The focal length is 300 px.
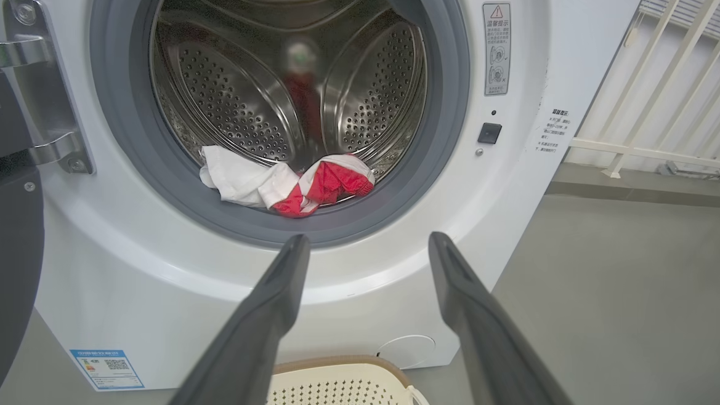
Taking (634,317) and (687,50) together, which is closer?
(634,317)

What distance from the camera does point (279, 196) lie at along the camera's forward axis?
15.16 inches

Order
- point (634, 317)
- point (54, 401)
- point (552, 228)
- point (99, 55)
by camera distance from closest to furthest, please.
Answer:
point (99, 55), point (54, 401), point (634, 317), point (552, 228)

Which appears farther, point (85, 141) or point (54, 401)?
point (54, 401)

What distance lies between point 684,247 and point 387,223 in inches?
52.60

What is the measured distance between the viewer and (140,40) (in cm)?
23.6

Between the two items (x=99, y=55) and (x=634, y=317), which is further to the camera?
(x=634, y=317)

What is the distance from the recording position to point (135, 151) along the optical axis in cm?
26.8

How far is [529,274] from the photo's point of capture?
845mm

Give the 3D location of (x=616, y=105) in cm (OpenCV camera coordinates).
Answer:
(106.2, -40.2, 119.3)

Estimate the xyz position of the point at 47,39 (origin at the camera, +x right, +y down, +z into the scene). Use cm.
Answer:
(-22.6, -11.8, 20.4)

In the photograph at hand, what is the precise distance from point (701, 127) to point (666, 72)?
15.90 inches

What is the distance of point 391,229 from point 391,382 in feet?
0.744

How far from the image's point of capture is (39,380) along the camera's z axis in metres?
0.476

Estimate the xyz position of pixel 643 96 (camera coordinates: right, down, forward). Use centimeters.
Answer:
(118.9, -44.5, 118.8)

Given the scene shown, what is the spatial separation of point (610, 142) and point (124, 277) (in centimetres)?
171.4

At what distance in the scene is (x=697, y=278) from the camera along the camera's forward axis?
0.907 metres

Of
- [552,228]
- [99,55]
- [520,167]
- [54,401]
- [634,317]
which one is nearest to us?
[99,55]

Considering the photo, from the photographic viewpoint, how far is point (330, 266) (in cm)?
39.7

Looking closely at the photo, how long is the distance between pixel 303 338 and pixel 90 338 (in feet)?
0.892

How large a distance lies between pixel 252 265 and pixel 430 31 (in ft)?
1.047

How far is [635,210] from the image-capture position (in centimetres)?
121.9

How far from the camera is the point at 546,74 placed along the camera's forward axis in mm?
275
